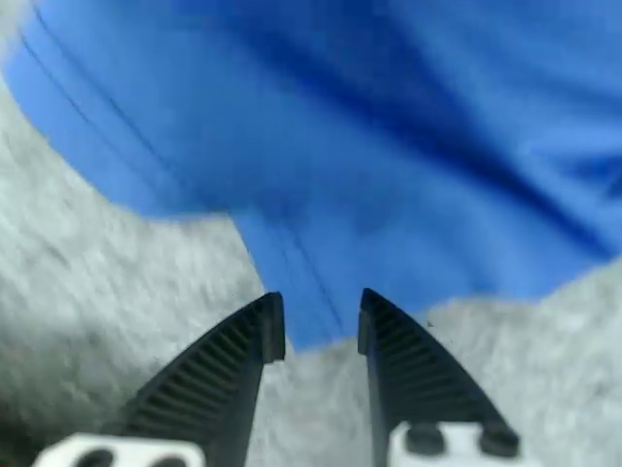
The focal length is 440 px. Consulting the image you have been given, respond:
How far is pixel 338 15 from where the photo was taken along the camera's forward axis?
0.411ft

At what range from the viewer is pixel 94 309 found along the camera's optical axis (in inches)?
6.38

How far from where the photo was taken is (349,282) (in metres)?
0.159

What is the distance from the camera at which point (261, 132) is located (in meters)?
0.136

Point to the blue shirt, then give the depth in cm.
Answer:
(389, 146), 14.0 cm

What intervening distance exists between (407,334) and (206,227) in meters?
0.078

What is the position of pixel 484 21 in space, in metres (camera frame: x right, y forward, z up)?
(0.050, 0.126, 0.060)

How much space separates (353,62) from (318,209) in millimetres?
47

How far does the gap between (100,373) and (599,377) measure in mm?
199

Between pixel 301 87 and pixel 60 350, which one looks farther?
pixel 60 350

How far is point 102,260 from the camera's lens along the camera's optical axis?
0.155m

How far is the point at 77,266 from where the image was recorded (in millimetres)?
155

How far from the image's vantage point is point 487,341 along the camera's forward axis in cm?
17.0

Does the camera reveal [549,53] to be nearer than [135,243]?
Yes

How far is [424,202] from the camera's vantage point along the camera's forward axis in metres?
0.147

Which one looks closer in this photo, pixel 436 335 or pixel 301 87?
pixel 301 87

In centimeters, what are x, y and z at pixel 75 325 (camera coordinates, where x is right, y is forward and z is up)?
(-8.7, 16.4, -3.4)

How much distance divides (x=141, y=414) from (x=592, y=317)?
0.530ft
